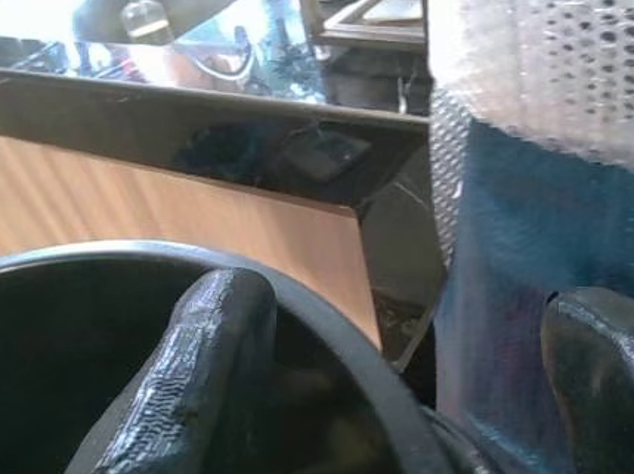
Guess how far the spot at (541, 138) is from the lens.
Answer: 9.0 in
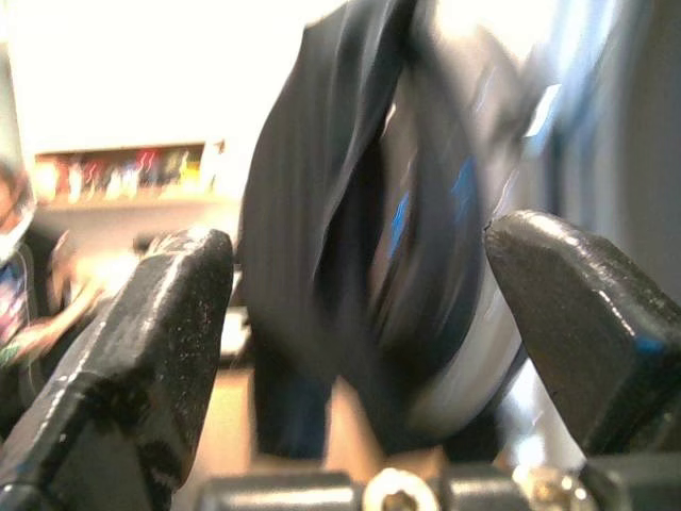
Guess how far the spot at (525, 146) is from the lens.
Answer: 10.7 in
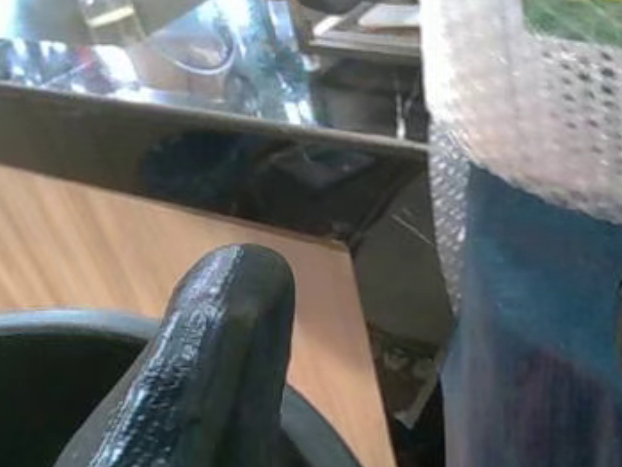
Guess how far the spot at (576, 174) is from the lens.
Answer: 9.0 in
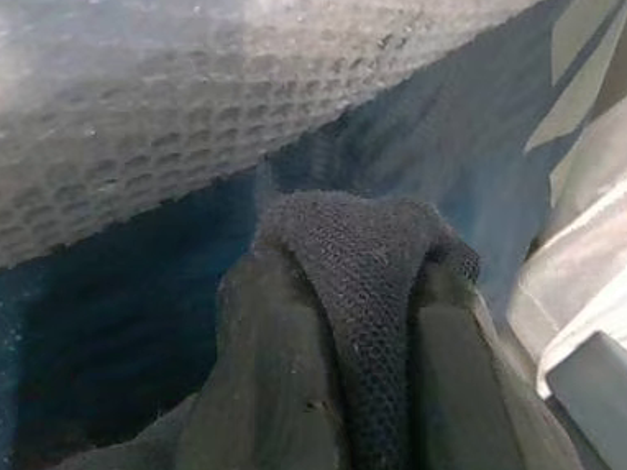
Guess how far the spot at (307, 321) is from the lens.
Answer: 2.8 in
